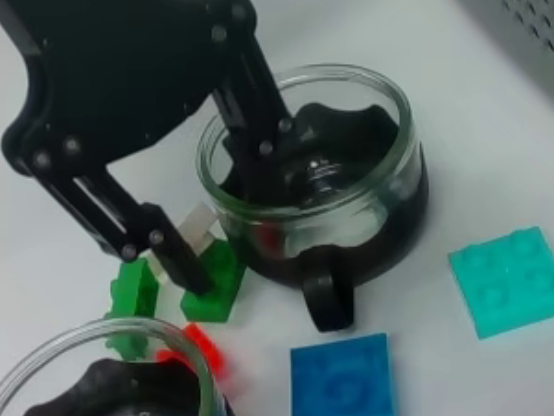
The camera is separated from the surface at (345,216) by 14.1 in.
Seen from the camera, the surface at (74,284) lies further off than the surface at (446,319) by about 2.5 in.
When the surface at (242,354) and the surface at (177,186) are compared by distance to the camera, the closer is the surface at (242,354).
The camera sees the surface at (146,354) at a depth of 14.1 in.
